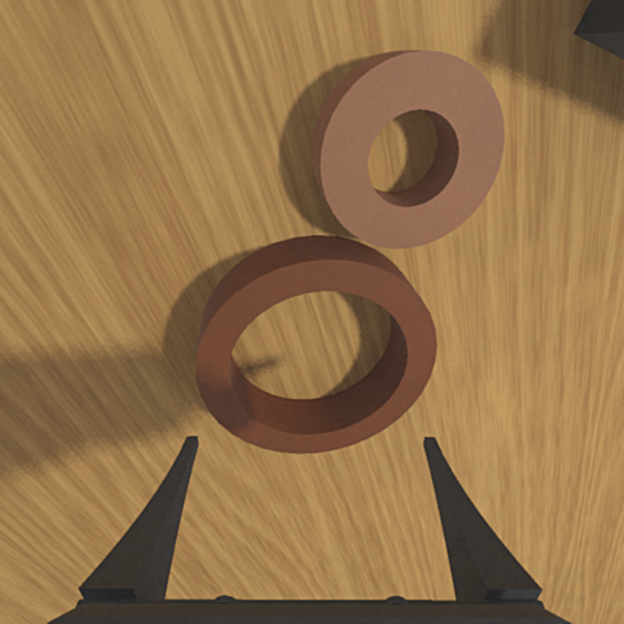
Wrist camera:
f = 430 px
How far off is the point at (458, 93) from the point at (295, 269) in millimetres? 78 millimeters.
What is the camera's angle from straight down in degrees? 33 degrees.
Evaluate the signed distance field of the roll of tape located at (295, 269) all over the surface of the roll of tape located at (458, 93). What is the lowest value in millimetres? 6 millimeters.
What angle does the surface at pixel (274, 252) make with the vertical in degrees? 0 degrees.
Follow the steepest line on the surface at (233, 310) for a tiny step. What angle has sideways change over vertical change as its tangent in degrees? 90 degrees.
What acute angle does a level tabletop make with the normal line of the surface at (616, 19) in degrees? 0 degrees.
